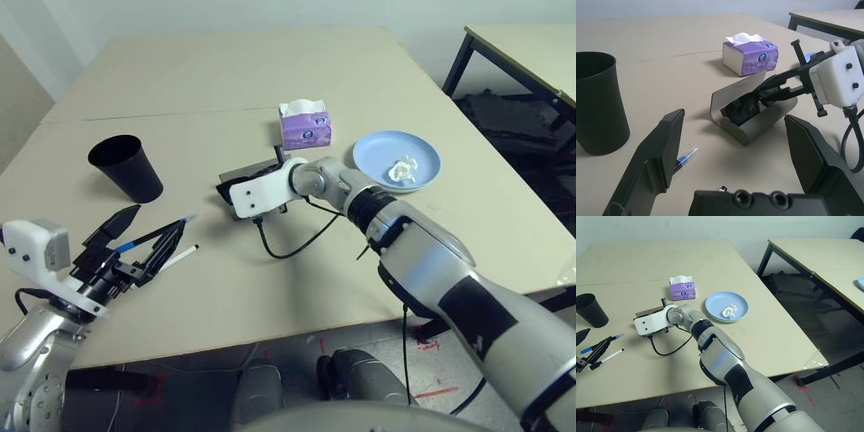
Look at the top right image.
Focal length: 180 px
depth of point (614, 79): 8.4 in
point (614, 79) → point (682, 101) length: 6.2 in
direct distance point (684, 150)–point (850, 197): 8.7 in
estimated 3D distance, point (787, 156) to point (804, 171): 7.1 in
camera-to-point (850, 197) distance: 2.7 in
